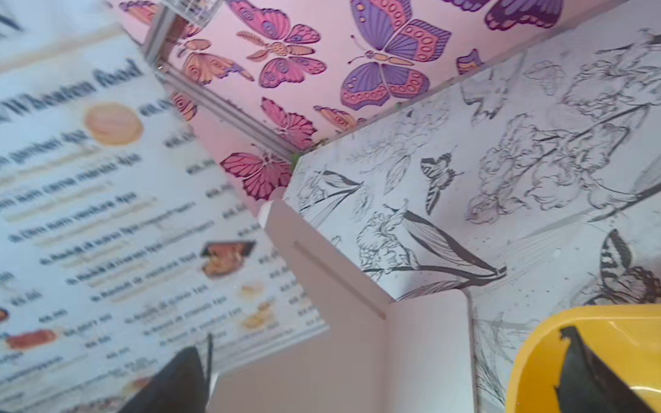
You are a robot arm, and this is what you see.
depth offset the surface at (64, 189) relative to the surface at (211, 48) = -69.6cm
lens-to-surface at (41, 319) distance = 16.4cm
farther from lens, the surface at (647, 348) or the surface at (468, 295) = The surface at (468, 295)
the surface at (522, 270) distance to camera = 37.2cm
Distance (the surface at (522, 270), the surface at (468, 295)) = 6.4cm
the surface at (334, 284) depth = 39.9cm
